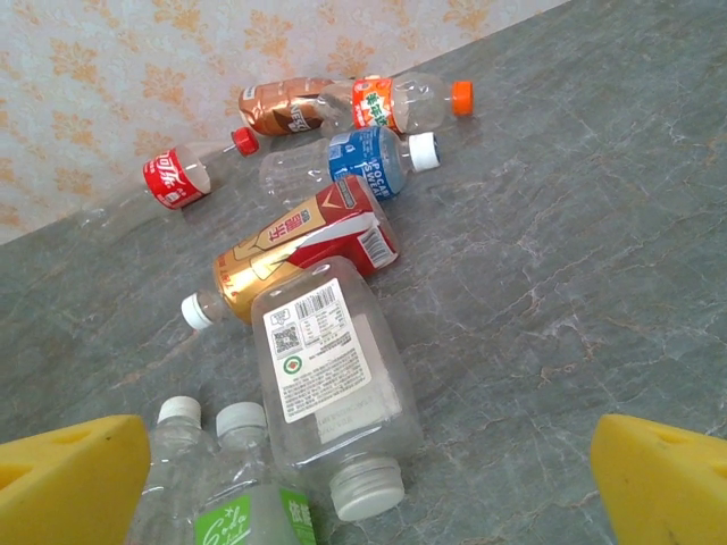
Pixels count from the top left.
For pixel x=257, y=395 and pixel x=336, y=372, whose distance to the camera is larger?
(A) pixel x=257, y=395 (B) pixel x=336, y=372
A
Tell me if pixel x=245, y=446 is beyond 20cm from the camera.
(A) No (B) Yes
B
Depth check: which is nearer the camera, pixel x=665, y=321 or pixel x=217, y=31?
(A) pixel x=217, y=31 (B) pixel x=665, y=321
B
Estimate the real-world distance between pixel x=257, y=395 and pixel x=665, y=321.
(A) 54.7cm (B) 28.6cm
B
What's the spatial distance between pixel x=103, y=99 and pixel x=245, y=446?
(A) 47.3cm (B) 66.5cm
A
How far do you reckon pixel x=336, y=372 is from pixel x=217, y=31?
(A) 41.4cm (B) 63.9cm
A
